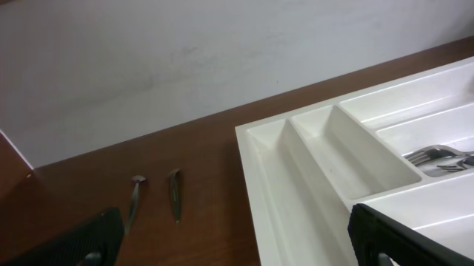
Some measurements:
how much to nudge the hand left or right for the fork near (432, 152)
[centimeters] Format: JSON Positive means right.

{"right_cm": 25.7}

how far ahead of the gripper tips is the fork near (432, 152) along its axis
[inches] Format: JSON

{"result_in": 7.9}

